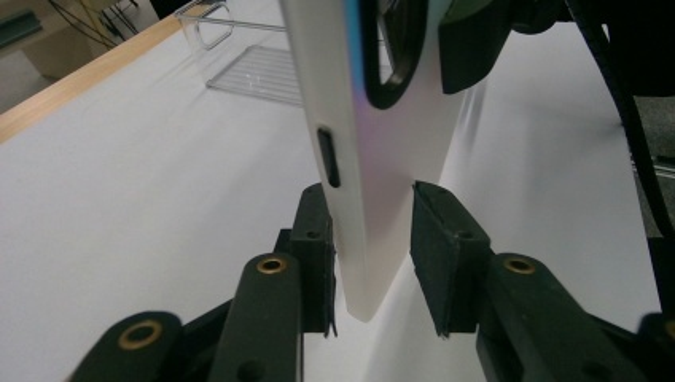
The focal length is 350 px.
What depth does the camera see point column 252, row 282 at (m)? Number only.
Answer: 0.065
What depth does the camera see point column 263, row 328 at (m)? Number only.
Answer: 0.054
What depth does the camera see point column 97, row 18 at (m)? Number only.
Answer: 1.321
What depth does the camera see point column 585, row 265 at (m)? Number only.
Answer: 0.200
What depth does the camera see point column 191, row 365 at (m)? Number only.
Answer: 0.060
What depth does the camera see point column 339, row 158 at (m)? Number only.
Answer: 0.072
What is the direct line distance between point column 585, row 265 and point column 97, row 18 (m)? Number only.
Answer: 1.705
